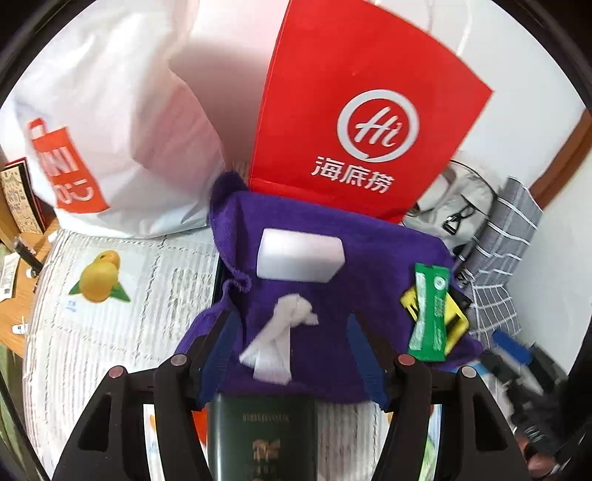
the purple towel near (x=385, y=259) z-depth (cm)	30.1
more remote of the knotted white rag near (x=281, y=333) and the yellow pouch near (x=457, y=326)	yellow pouch
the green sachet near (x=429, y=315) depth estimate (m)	0.243
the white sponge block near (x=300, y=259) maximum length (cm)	8.3
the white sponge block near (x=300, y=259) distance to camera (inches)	8.4
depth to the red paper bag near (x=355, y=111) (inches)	6.7
